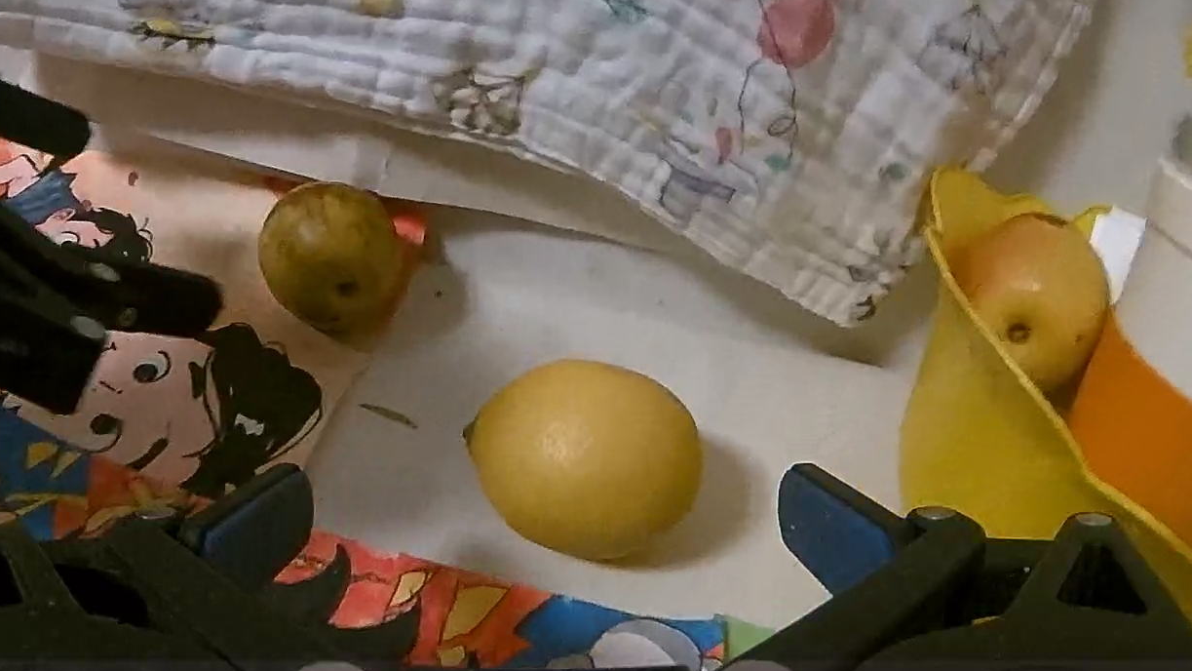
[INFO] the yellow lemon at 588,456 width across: 0.057 m
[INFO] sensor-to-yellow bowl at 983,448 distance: 0.161 m
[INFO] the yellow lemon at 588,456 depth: 0.179 m
